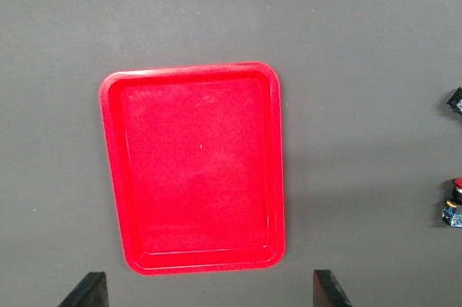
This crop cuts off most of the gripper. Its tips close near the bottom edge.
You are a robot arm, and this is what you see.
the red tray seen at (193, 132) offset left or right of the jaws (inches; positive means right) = -2.1
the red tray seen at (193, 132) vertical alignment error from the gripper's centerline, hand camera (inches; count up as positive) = 2.9
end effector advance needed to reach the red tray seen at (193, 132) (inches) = 15.7
